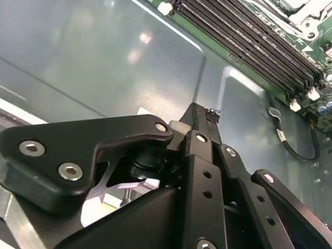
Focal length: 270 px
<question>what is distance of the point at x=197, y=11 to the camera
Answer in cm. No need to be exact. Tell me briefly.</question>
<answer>In this image, the depth of the point at x=197, y=11 is roughly 22 cm.</answer>
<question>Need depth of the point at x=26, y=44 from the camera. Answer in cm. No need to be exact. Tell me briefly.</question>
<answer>Seen from the camera, the point at x=26, y=44 lies at a depth of 15 cm.</answer>
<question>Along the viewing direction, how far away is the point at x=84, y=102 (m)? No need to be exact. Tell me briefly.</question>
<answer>The depth of the point at x=84, y=102 is 0.15 m.</answer>
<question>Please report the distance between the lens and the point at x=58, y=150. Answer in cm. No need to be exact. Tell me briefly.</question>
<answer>The estimated depth of the point at x=58, y=150 from the camera is 8 cm.</answer>
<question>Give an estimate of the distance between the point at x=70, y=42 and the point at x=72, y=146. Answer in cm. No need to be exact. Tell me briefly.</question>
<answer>Straight-line distance, the point at x=70, y=42 to the point at x=72, y=146: 10 cm.</answer>
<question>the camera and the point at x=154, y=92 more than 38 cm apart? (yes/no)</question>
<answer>No</answer>
